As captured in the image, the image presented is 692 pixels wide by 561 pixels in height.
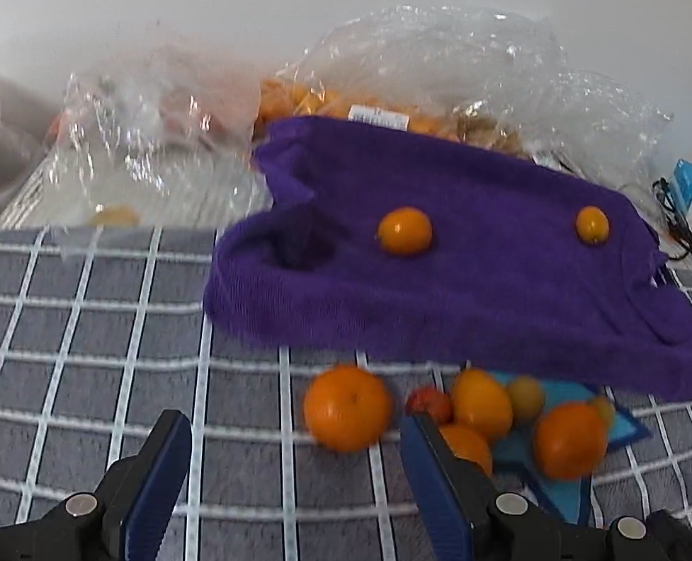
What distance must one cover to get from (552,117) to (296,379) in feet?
1.301

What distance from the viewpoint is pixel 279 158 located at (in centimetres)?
30.3

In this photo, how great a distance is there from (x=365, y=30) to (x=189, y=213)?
9.82 inches

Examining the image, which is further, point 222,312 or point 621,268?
point 621,268

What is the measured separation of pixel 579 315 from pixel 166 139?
1.093ft

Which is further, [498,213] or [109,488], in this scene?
[498,213]

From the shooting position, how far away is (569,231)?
35.8 centimetres

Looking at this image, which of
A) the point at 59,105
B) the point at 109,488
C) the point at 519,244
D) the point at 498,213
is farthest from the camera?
the point at 59,105

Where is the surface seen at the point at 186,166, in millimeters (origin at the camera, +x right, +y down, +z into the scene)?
(-117, -87, 303)

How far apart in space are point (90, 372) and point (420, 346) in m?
0.178

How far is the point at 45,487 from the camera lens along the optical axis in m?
0.151

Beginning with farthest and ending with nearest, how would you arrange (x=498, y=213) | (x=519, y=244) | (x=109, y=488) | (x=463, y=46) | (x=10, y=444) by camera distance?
1. (x=463, y=46)
2. (x=498, y=213)
3. (x=519, y=244)
4. (x=10, y=444)
5. (x=109, y=488)

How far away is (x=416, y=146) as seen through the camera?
1.204 feet

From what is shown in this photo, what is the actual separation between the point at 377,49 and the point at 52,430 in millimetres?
417

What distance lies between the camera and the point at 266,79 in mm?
415

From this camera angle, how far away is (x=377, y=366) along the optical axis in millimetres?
233

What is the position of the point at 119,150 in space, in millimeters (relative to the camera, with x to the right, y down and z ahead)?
(-169, -102, 290)

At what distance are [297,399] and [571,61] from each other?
0.507 m

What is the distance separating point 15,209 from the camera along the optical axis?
0.938 feet

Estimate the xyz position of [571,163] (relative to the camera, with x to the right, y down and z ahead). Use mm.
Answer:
(236, -123, 400)

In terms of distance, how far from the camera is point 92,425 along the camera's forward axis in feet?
0.589

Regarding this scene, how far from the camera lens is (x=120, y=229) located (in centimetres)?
26.5

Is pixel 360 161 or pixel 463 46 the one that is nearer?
pixel 360 161
